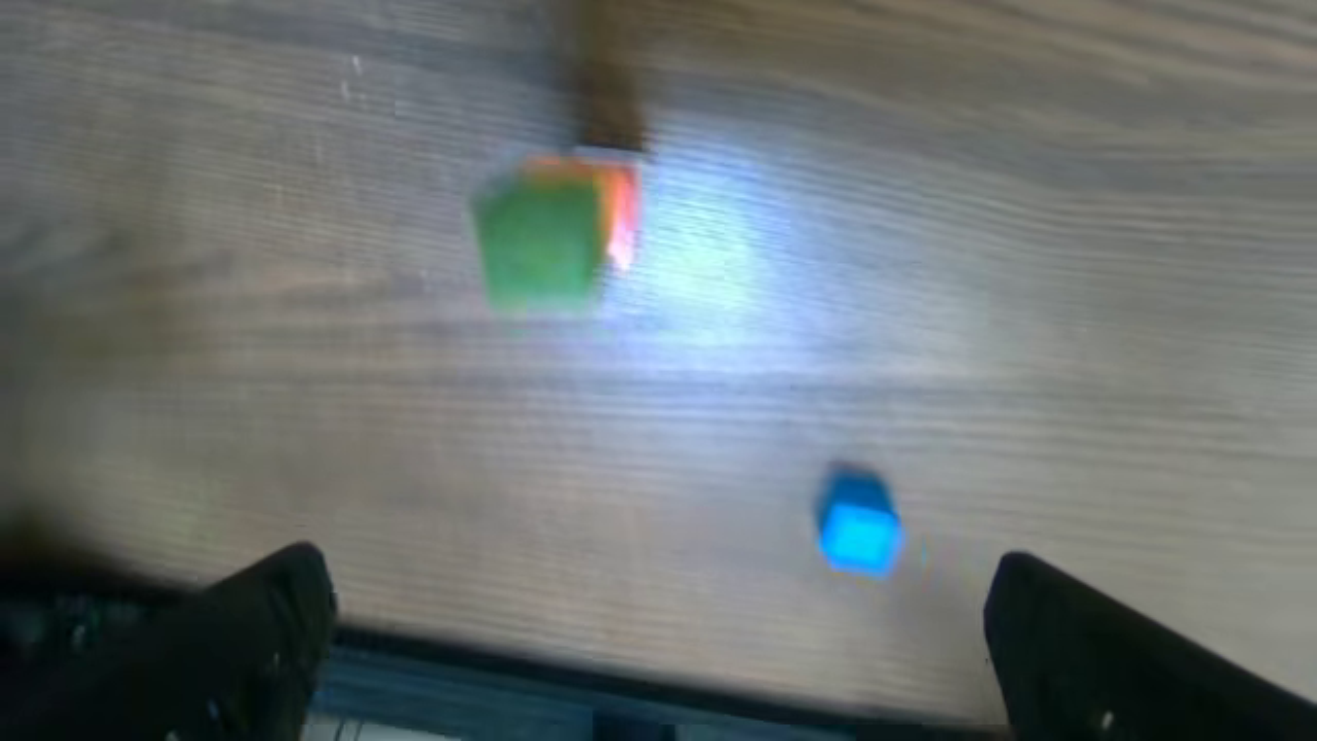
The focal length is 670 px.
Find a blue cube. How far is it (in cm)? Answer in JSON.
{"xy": [861, 538], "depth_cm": 26.2}
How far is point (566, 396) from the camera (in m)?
0.263
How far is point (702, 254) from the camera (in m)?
0.232
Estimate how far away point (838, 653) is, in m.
0.310
